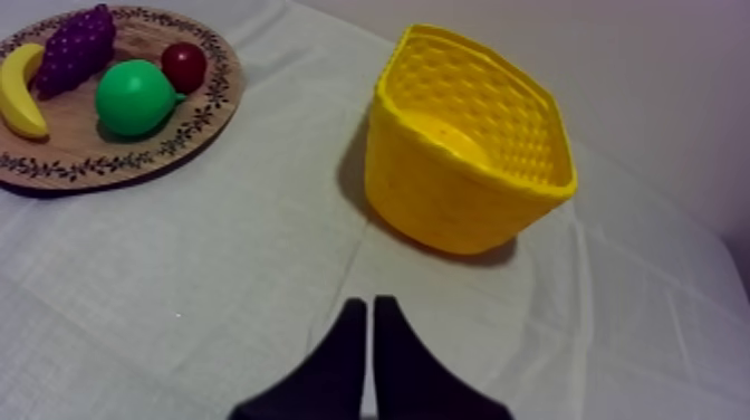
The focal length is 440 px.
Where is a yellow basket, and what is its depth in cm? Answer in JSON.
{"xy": [470, 171], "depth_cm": 29.4}
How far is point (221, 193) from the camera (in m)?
0.32
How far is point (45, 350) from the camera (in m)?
0.19
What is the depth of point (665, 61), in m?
0.53
